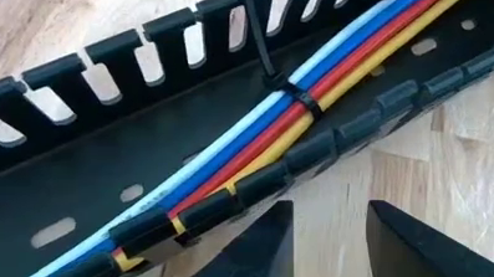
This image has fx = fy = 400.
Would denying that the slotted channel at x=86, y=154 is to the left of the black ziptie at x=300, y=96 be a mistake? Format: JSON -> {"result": "yes"}
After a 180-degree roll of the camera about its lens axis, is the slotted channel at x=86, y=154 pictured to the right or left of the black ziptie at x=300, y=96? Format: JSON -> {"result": "right"}
